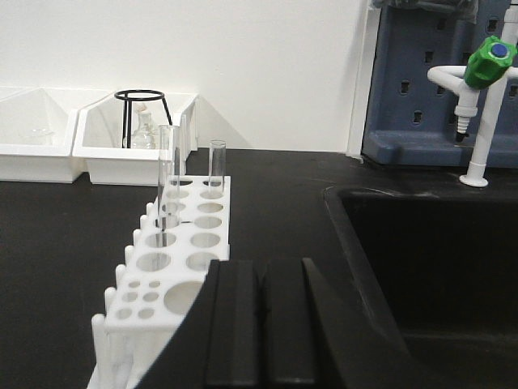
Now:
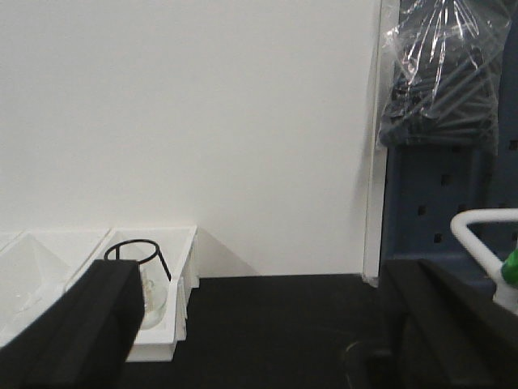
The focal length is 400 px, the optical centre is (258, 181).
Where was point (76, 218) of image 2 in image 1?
[86, 77]
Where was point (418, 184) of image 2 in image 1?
[403, 60]
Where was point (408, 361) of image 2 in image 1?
on the gripper
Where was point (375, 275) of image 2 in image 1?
[358, 150]
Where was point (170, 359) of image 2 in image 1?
hidden
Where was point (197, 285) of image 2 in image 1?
[196, 148]
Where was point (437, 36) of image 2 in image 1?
out of view
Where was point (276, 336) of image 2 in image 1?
[265, 179]
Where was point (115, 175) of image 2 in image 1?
[124, 36]
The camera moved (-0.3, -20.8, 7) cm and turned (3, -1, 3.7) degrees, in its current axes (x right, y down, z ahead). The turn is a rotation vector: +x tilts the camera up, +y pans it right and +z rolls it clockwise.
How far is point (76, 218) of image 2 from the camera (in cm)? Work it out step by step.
In image 1: (86, 77)
Lens distortion: small
With the camera's turn undone = (86, 77) rotated by (-3, 1, -3.7) degrees = (91, 111)
Disparity in y = 111 - 218 = -107 px
Pixels from centre = 111 - 181 = -70 px
Depth = (focal length * move down - pixels from centre * move ahead) / disparity = (400 * (-20.8) - (-70) * 7) / (-107) = (-8320 - (-490)) / (-107) = -7830 / (-107) = 73.2 cm
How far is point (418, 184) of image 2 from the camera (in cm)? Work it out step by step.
In image 1: (403, 60)
Lens distortion: small
With the camera's turn undone = (403, 60) rotated by (-3, 1, -3.7) degrees = (401, 73)
Disparity in y = 73 - 184 = -111 px
Pixels from centre = 73 - 181 = -108 px
Depth = (focal length * move down - pixels from centre * move ahead) / disparity = (400 * (-20.8) - (-108) * 7) / (-111) = (-8320 - (-756)) / (-111) = -7564 / (-111) = 68.1 cm
